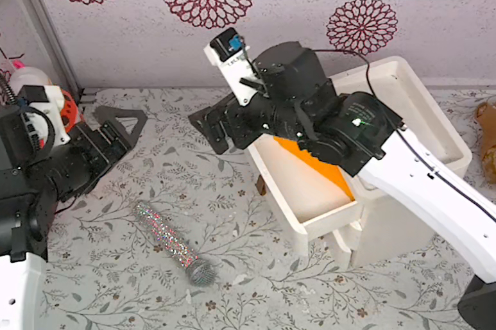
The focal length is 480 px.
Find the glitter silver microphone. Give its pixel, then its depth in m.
(202, 273), 0.875 m
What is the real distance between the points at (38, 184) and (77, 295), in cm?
44.3
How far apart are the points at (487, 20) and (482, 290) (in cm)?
81.4
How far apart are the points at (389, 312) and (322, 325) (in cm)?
12.7
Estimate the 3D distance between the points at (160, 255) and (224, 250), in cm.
12.7
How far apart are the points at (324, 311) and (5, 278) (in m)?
0.590
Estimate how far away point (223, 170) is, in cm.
108.3
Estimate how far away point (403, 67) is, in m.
0.900
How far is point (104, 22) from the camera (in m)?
1.120
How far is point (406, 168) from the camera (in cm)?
50.2
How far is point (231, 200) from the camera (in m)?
1.032
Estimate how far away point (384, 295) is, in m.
0.899
